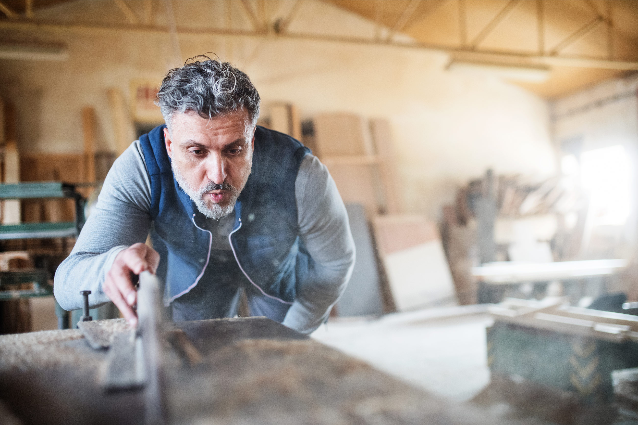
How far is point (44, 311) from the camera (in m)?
2.082
